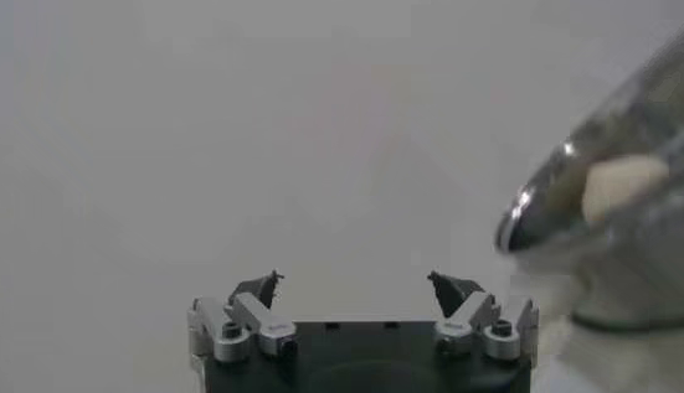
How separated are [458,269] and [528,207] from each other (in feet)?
0.74

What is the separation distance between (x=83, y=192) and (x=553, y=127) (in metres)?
0.70

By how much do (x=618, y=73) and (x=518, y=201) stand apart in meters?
0.43

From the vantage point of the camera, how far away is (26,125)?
0.53m

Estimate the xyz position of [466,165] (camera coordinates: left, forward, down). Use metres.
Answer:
(-0.187, 0.620, -0.047)

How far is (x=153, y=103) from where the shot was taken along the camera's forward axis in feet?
1.87

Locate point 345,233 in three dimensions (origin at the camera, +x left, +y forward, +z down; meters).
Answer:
(-0.005, 0.597, 0.054)

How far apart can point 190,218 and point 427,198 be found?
345 millimetres

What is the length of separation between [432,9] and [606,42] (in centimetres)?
29.1

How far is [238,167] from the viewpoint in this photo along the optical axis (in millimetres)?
588

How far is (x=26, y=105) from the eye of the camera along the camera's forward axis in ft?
1.74

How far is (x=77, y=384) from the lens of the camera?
0.54 metres

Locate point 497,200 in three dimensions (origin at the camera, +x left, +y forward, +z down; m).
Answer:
(-0.231, 0.613, 0.006)

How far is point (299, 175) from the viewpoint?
598mm

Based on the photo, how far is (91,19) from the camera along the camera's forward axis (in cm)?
55.0

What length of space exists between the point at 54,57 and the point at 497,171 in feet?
2.13

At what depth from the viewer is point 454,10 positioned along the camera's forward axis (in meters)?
0.66

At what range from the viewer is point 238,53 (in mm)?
603
